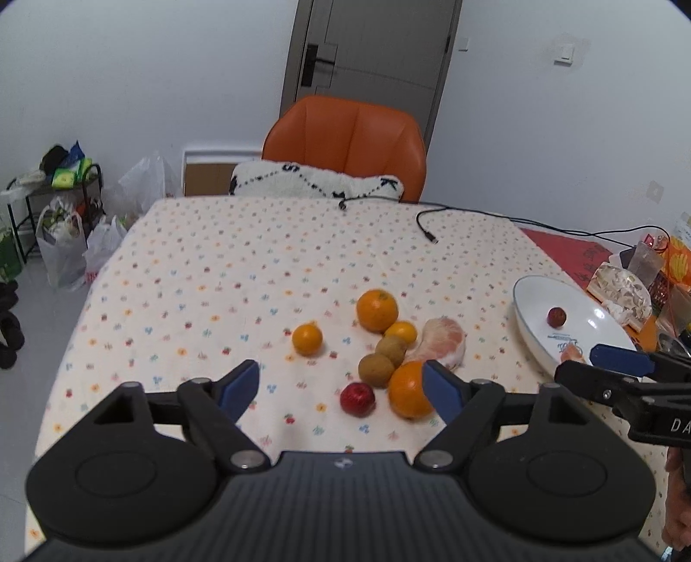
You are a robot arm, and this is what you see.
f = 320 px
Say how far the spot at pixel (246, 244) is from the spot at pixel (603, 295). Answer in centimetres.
59.4 centimetres.
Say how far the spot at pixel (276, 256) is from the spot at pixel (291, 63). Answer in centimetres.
144.1 centimetres.
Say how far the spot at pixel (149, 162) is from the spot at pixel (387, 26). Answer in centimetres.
139.6 centimetres.
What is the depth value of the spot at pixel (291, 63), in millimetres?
1302 millimetres.
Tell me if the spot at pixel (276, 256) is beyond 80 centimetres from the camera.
No.
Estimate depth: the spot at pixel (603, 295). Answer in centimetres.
43.9 centimetres.
